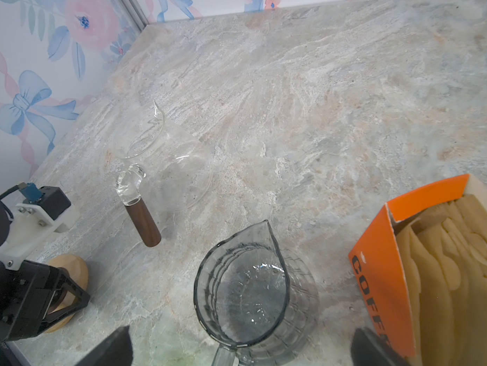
<question>Give me the fingertip distance to the orange cardboard box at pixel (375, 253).</question>
<answer>Approximately 12.8 centimetres.</answer>
